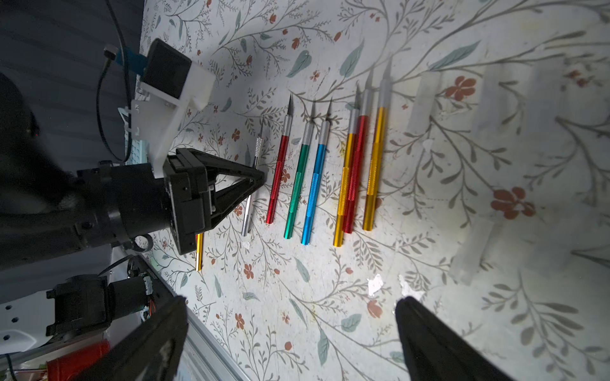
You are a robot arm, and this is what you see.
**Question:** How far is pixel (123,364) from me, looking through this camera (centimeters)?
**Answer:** Depth: 6.1cm.

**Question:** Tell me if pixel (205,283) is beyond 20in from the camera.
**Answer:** No

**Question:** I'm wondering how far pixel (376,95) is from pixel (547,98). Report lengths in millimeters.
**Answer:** About 98mm.

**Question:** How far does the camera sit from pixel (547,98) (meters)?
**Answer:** Somewhere near 0.121m.

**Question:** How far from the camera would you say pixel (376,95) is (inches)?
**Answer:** Maybe 7.0in.

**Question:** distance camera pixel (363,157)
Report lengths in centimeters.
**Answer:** The depth is 18.3cm.

